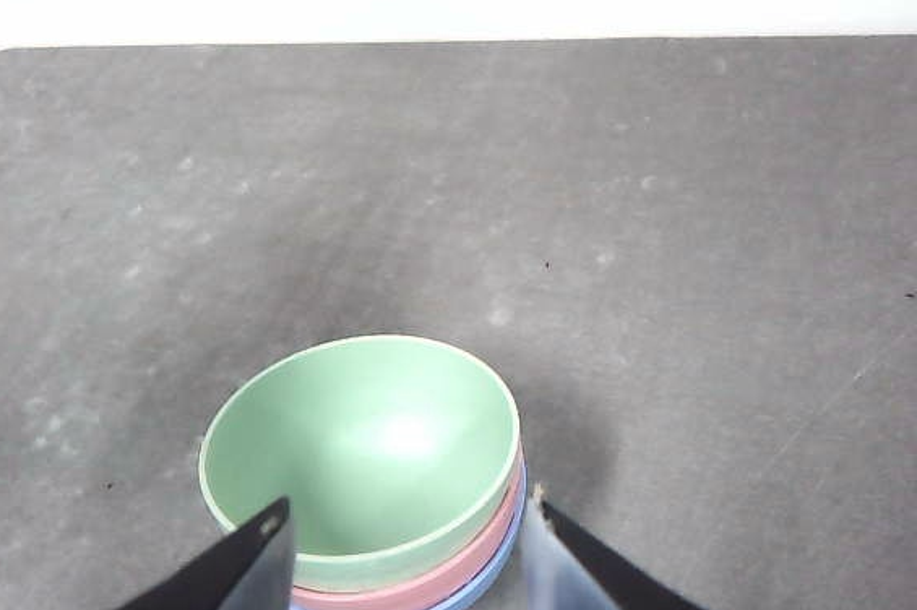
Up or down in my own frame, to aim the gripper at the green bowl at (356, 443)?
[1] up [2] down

[2] down

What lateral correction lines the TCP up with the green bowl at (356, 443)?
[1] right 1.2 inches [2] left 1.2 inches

[2] left 1.2 inches

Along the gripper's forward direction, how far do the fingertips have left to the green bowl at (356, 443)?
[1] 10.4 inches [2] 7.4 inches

[1] 10.4 inches

